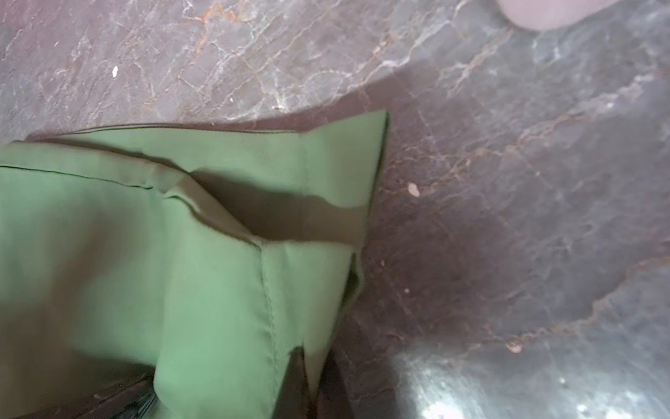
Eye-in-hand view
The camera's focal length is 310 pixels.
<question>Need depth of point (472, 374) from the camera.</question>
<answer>12.9 cm.</answer>
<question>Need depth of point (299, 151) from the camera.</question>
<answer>15.1 cm.</answer>
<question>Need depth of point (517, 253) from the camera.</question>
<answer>12.4 cm.</answer>
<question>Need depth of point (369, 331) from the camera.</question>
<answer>14.4 cm.</answer>
